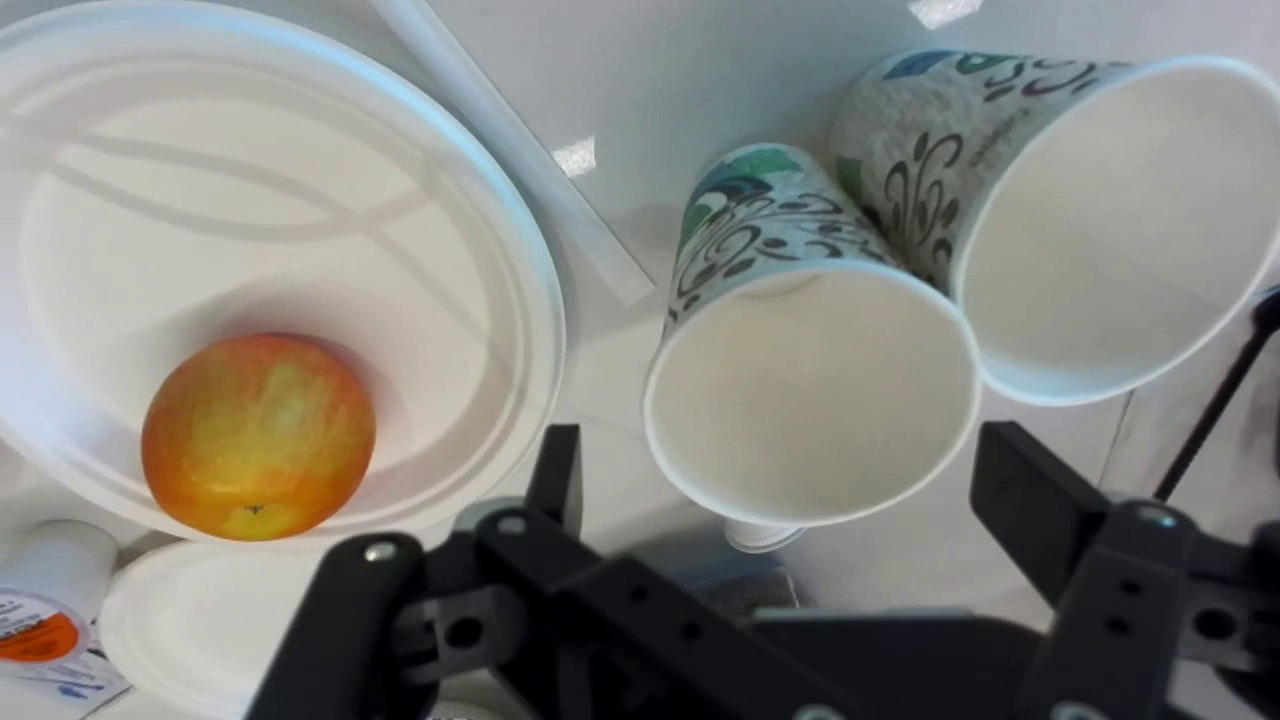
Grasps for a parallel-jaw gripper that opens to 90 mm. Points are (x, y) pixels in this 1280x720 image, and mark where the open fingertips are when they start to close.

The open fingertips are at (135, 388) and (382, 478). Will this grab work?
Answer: Yes

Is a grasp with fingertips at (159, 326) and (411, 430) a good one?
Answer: No

